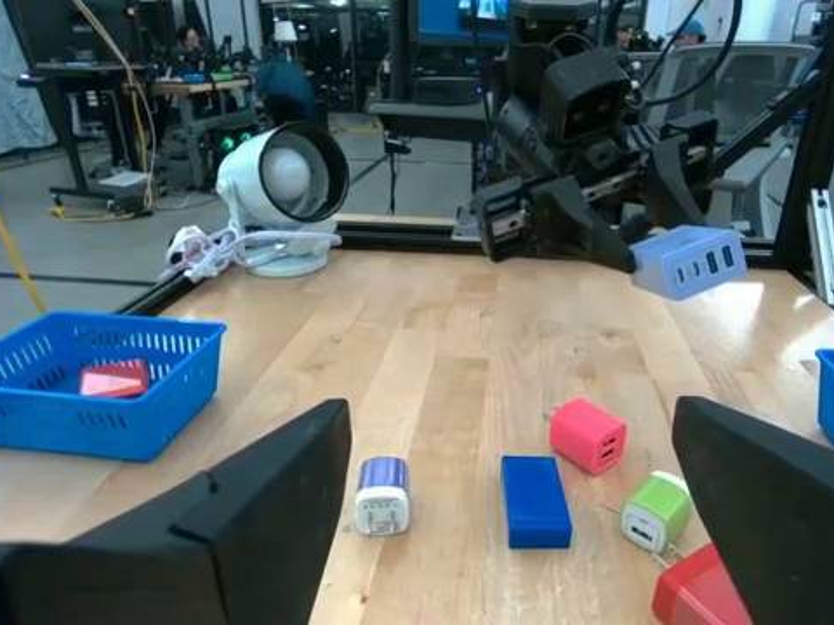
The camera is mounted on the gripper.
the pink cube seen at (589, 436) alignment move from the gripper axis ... right 2.9 inches; down 5.5 inches
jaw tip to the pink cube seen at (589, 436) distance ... 10.6 inches
